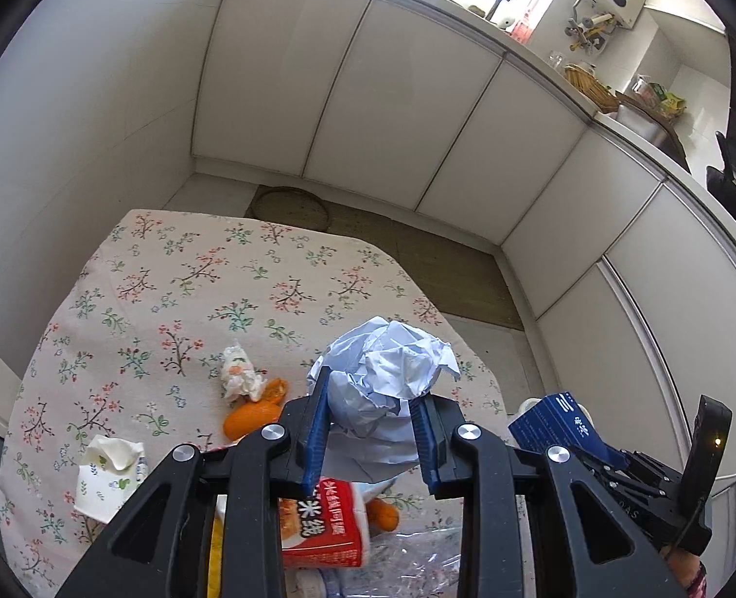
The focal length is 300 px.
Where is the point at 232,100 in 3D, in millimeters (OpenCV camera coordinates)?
(-397, -579, 670)

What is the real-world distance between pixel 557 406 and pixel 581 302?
2.163 ft

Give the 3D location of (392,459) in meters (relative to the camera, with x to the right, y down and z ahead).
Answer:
(0.011, 0.072, 0.121)

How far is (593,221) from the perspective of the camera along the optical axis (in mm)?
694

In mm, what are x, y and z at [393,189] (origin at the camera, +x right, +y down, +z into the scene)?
(84, -362, 947)

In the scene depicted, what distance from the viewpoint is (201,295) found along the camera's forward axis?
0.31 metres

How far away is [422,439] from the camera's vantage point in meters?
0.08

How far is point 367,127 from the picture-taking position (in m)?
0.78

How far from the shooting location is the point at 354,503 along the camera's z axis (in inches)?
6.57

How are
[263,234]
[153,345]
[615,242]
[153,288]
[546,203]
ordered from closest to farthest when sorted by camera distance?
1. [153,345]
2. [153,288]
3. [263,234]
4. [615,242]
5. [546,203]

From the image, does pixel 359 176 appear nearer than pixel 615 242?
No

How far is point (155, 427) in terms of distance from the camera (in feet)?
0.68

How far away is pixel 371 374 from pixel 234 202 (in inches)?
35.81

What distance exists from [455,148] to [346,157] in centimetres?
34.1

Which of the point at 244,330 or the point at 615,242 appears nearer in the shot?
the point at 244,330

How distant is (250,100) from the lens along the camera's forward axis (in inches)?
26.70

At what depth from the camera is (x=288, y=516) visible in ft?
0.47

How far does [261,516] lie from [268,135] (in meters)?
0.95

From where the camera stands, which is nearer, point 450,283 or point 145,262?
point 145,262

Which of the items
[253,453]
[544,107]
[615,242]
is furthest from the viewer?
[544,107]

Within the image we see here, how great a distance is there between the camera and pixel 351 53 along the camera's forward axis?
1.967 ft

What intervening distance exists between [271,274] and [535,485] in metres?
0.36

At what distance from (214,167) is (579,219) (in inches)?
47.67
